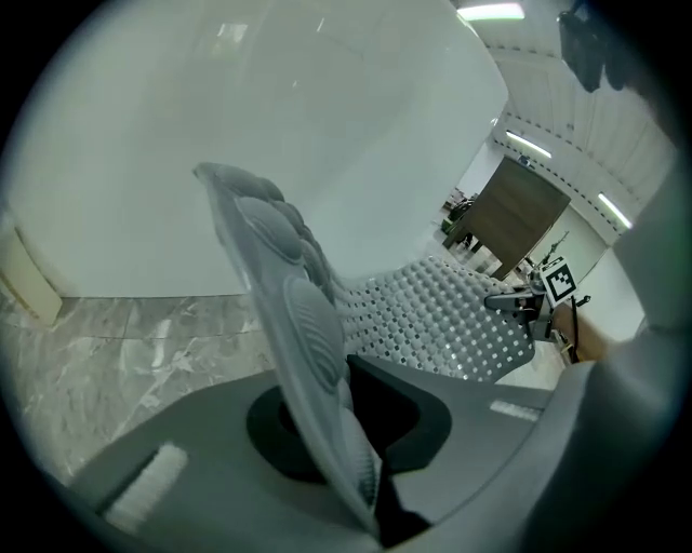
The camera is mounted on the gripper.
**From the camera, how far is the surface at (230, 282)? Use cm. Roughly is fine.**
28 cm

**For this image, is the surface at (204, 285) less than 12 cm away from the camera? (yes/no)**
No

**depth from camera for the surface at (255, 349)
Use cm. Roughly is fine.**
24 cm

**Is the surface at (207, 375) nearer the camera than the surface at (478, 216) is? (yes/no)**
Yes

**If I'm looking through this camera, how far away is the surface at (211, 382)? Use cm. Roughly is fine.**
18 cm

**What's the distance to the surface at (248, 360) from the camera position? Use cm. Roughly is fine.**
23 cm

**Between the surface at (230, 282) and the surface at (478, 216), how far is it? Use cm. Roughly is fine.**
133 cm

